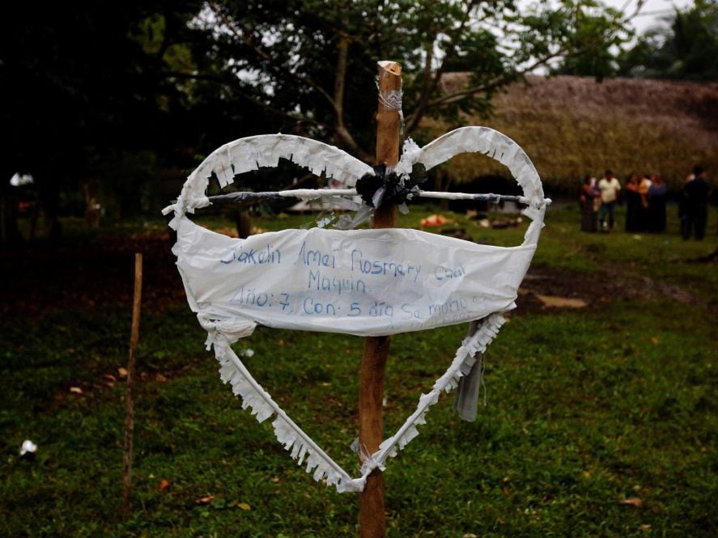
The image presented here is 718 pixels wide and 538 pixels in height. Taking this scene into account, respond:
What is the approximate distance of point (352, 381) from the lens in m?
5.83

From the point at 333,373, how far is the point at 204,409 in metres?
1.25

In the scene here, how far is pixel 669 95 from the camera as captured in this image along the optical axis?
22546 mm

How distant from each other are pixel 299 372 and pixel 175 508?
81.8 inches

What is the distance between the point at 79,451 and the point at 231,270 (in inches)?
112

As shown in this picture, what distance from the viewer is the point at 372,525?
2.74 m

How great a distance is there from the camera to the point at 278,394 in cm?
553

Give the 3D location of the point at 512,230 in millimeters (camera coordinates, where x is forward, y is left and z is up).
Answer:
(14991, -3354, 847)

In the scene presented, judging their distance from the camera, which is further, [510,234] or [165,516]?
[510,234]

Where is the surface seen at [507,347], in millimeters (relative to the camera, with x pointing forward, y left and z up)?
(6705, -1452, -765)

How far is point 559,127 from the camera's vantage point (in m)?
20.3

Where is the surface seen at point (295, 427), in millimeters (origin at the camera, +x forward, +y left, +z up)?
(2537, 231, -582)

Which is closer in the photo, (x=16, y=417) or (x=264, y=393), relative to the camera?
(x=264, y=393)

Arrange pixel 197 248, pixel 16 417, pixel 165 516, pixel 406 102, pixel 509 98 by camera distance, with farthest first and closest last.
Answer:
pixel 509 98 > pixel 406 102 > pixel 16 417 > pixel 165 516 > pixel 197 248

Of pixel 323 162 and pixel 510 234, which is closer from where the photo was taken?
pixel 323 162

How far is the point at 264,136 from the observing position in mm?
2367

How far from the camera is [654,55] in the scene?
33.1m

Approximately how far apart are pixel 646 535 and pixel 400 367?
2787 millimetres

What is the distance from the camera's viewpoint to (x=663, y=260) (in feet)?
38.3

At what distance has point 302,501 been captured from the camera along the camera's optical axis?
4013 millimetres

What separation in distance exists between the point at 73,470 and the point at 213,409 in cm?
111

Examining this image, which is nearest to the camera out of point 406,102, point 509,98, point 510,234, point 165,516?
point 165,516

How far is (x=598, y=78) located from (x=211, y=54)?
445 centimetres
